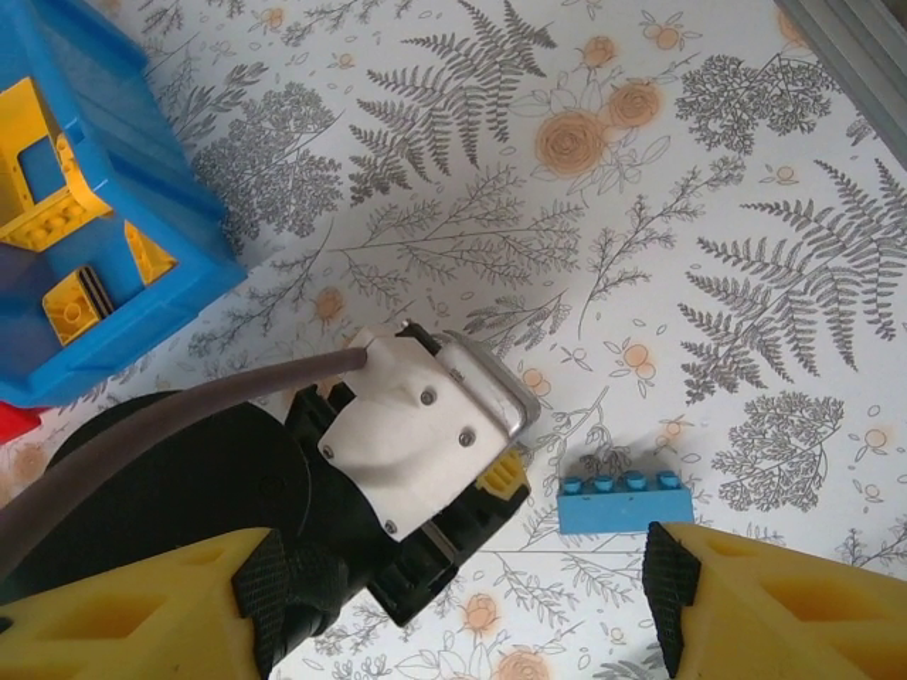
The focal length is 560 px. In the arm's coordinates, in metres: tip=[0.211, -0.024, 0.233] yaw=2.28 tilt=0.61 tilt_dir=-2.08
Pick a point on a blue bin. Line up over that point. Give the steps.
Blue bin: pixel (80, 63)
Where the gripper would land: (554, 452)
Gap right in the image ~ -0.253 m
Gap up in the image ~ 0.222 m
Image right, in the arm's axes = (cos(yaw), sin(yaw)) = (cos(2.28), sin(2.28)) = (-0.651, 0.759)
Image up, in the arm's axes = (-sin(yaw), cos(yaw)) = (-0.759, -0.651)
Move = gap right * image right + gap up * image up = -0.253 * (-0.651, 0.759) + 0.222 * (-0.759, -0.651) = (-0.004, -0.337) m
New position = tip + move = (0.211, -0.024) + (-0.004, -0.337) = (0.207, -0.361) m
Length of the move = sqrt((-0.004)**2 + (-0.337)**2) = 0.337 m
Already lined up (within 0.02 m)? 0.337 >= 0.02, so no
